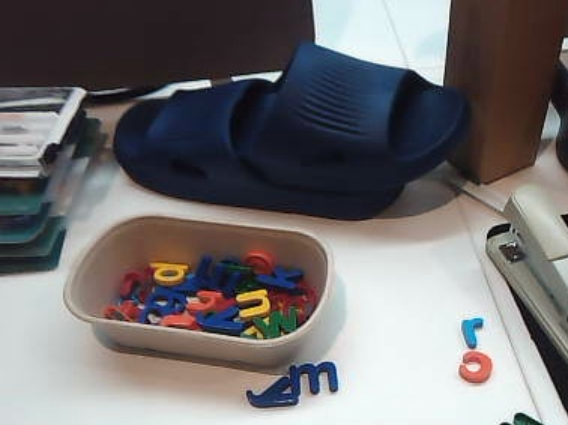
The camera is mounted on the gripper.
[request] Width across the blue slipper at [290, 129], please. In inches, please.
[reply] 5.2 inches
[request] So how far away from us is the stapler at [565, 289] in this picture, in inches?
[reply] 18.3 inches
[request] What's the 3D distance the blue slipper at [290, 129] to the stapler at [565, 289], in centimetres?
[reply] 24.5 centimetres
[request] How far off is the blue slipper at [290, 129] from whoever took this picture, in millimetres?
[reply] 543 millimetres
